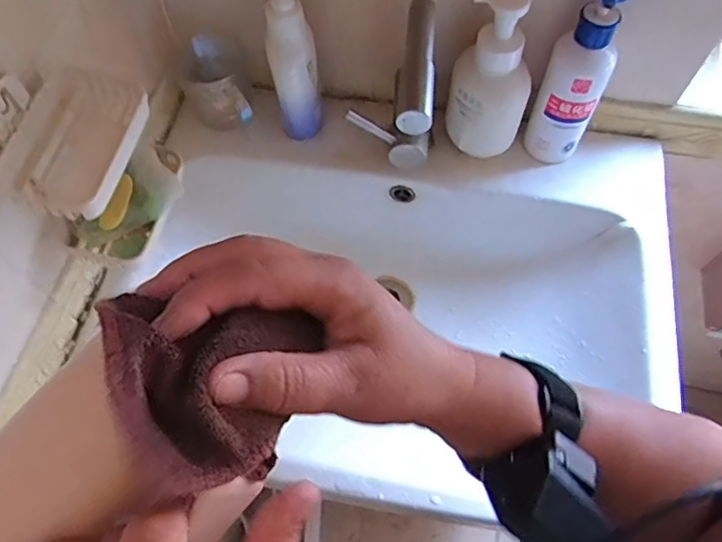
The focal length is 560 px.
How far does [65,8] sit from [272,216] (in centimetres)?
31.8

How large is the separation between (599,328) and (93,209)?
0.522 meters

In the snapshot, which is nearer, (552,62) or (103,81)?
(103,81)

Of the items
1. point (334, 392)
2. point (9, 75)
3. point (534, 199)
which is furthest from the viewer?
point (534, 199)

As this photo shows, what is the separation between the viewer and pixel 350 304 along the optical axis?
0.228m

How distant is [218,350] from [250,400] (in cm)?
2.1

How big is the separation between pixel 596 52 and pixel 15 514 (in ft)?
1.847

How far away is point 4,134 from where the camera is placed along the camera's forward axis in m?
0.430

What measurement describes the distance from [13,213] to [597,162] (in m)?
0.593

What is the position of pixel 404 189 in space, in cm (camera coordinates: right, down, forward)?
(5.3, -9.8, 66.5)

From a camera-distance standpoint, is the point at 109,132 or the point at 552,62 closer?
the point at 109,132

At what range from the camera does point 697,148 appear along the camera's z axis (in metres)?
0.679

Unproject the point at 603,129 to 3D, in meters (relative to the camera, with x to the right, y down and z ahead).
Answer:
(0.297, -0.174, 0.676)

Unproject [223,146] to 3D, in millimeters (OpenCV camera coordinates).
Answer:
(-174, -158, 701)

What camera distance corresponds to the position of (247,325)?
0.709 feet

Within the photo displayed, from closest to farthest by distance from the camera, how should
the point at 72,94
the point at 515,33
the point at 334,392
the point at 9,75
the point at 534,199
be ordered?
the point at 334,392 < the point at 9,75 < the point at 72,94 < the point at 515,33 < the point at 534,199

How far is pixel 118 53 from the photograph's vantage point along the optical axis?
573mm

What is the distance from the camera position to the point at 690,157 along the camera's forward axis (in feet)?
2.298

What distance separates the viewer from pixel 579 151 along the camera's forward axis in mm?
637

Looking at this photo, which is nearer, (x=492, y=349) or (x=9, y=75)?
(x=9, y=75)

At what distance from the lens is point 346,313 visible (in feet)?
0.749

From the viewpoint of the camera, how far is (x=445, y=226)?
2.206 ft

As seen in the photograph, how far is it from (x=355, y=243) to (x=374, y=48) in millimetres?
238
